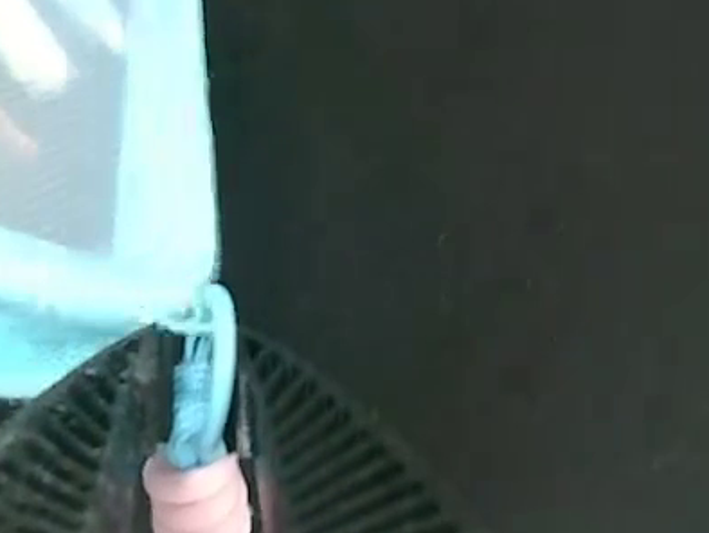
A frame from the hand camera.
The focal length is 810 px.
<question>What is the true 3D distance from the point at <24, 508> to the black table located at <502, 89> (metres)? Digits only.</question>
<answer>0.265</answer>
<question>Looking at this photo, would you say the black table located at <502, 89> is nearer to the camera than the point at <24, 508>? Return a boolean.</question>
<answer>false</answer>
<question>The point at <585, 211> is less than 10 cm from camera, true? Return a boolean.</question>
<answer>false</answer>
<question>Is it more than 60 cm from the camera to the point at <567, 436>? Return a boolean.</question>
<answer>false</answer>
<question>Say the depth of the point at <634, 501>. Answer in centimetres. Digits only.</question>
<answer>34.7</answer>
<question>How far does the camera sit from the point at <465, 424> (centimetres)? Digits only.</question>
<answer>31.2</answer>
